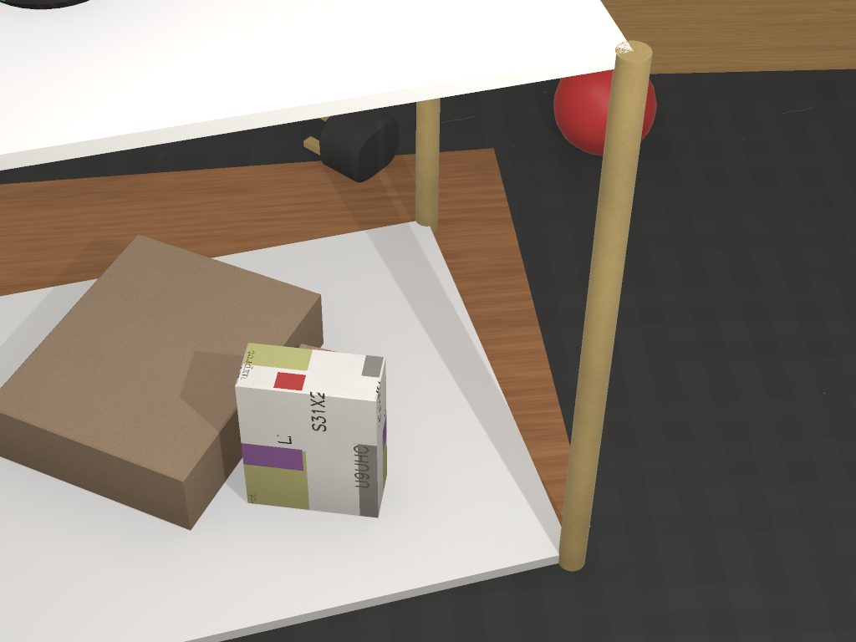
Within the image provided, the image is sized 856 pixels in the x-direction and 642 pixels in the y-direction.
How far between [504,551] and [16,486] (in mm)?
234

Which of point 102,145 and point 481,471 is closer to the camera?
point 102,145

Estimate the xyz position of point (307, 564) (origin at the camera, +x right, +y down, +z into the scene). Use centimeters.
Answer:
(-5.5, 11.1, 72.2)

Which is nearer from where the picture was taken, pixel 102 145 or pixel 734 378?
pixel 102 145

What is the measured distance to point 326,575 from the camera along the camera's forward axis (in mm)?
718

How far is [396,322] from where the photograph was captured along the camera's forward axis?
0.835m

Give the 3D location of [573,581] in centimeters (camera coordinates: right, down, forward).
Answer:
(6.7, 12.0, 72.5)

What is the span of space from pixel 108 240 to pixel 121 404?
0.567 ft

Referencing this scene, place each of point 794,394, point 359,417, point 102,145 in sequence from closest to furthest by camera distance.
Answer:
point 102,145, point 359,417, point 794,394

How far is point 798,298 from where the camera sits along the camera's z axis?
861 mm

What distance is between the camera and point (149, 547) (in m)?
0.728

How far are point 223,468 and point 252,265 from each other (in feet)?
0.506

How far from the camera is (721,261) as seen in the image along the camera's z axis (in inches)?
34.70

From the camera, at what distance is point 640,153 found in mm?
949

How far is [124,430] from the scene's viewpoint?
2.395 feet

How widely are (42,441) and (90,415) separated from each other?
27mm

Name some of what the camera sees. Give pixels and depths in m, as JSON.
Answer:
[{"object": "box", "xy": [313, 429], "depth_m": 0.702}]

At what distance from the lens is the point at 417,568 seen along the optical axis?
0.721 metres
